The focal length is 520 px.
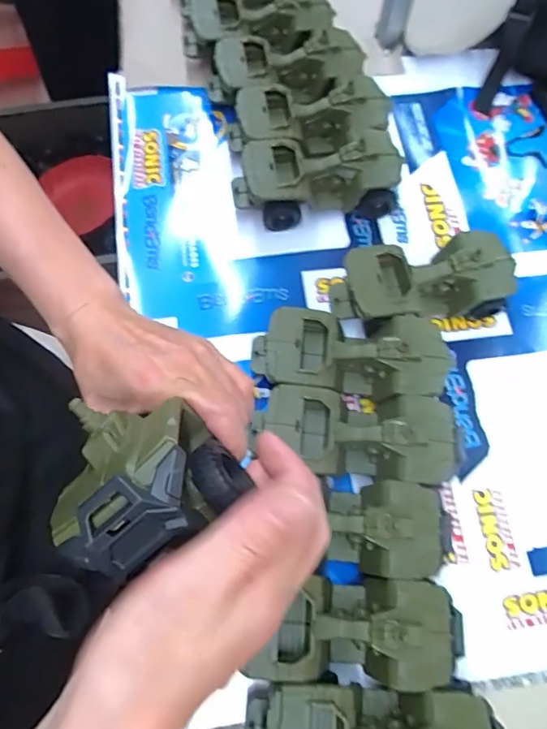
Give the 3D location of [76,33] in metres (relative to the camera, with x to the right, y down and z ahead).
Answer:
(-0.422, -0.709, 1.121)

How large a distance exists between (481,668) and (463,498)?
146mm

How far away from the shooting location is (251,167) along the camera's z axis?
565 millimetres

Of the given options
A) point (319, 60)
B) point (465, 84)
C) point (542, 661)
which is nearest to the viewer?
point (542, 661)

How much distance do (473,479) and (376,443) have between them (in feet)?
0.410

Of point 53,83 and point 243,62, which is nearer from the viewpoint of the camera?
point 243,62

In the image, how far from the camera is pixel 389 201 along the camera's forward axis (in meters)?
0.595

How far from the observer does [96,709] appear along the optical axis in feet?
0.560

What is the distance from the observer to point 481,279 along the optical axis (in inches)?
20.62

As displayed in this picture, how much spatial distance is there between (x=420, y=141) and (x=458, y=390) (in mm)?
340

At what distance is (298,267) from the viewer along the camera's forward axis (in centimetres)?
60.2

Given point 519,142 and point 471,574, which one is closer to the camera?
point 471,574

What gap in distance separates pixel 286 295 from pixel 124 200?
229mm

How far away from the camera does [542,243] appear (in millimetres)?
625

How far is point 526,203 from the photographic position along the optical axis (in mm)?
643

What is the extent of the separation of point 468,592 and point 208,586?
397 mm

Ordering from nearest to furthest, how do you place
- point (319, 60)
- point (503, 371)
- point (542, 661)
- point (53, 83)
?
point (542, 661)
point (503, 371)
point (319, 60)
point (53, 83)

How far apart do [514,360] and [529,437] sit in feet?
0.280

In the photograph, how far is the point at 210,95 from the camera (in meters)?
0.650

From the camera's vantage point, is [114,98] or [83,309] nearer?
[83,309]

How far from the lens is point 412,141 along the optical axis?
67.9cm

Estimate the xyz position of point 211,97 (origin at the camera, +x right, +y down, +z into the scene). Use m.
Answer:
(-0.077, -0.331, 0.649)

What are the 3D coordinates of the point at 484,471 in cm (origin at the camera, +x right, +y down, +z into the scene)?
(21.1, 10.7, 52.4)
